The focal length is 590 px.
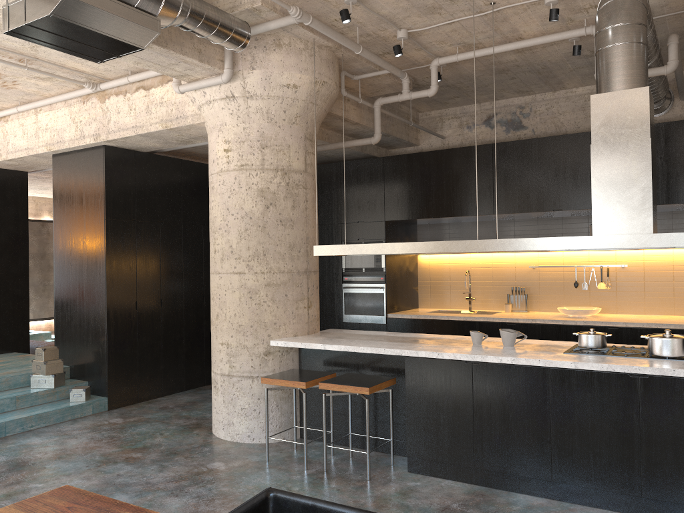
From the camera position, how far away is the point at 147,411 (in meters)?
6.67

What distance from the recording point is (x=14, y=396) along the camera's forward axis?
6156 mm

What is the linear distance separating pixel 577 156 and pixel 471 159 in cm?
121

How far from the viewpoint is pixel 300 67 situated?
5331 mm

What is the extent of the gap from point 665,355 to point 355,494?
2.31 m

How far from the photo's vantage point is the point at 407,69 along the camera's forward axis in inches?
259

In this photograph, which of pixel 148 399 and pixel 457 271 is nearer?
pixel 148 399

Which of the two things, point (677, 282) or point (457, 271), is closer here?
point (677, 282)

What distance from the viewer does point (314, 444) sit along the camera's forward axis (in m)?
5.34

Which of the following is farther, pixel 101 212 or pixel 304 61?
pixel 101 212

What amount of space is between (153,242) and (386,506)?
15.2ft

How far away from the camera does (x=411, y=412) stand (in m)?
4.56

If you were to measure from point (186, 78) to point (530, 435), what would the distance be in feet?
13.5

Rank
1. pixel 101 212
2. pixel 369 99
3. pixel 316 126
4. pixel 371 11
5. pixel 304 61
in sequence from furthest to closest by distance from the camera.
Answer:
pixel 369 99
pixel 101 212
pixel 316 126
pixel 304 61
pixel 371 11

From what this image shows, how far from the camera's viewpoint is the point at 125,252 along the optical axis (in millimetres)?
6941

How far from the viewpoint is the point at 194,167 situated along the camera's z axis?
7.91 meters

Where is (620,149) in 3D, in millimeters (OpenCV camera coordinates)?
(1906, -733, 4049)

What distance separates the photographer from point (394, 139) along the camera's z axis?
8.15m

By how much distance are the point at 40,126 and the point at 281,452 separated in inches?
195

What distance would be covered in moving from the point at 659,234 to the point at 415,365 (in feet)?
6.30

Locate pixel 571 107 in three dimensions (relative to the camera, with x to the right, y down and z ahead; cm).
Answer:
(292, -189, 753)

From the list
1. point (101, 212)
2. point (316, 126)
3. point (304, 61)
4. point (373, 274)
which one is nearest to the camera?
point (304, 61)

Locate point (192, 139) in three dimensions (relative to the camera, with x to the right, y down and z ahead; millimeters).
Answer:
(-1650, -1290, 6520)
